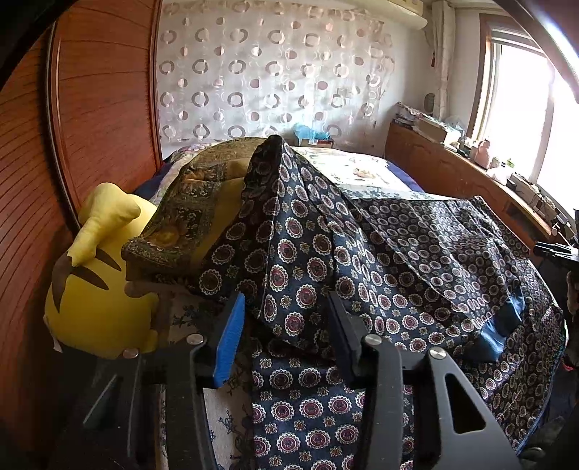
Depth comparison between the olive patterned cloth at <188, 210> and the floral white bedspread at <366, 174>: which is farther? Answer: the floral white bedspread
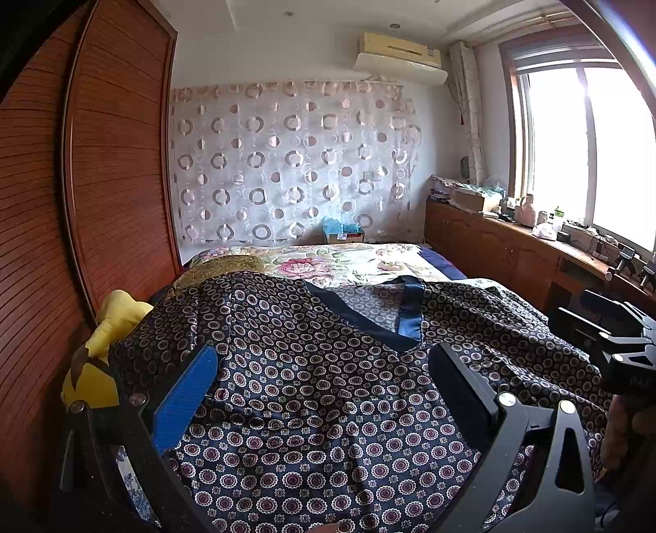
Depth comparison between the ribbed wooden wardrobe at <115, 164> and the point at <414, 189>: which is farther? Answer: the point at <414, 189>
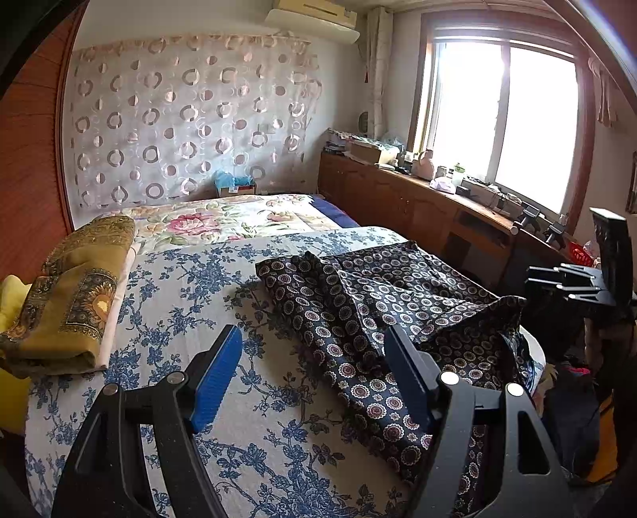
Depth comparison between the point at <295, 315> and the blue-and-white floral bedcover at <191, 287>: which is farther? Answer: the blue-and-white floral bedcover at <191, 287>
